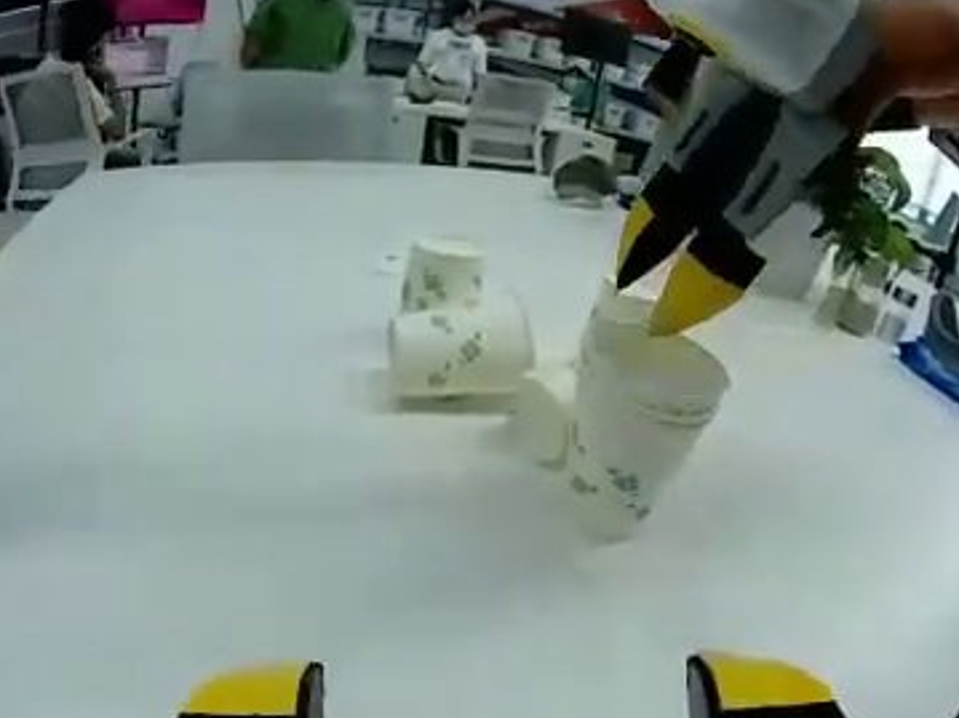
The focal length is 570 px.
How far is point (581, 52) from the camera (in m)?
3.422
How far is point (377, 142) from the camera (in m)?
1.065
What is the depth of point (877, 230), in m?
0.664
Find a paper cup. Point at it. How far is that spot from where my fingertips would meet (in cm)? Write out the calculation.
Where the fingertips would meet: pixel (491, 621), depth ≈ 12.4 cm
Paper cup: pixel (463, 350), depth ≈ 34.9 cm
Ahead = object depth - fingertip depth = 34.9 - 12.4 = 22.5 cm
Right of the fingertips ≈ -2.2 cm
Down from the fingertips ≈ -8.3 cm
Total distance = sqrt(ahead^2 + right^2 + down^2) = sqrt(22.5^2 + (-2.2)^2 + (-8.3)^2) = 24.1 cm
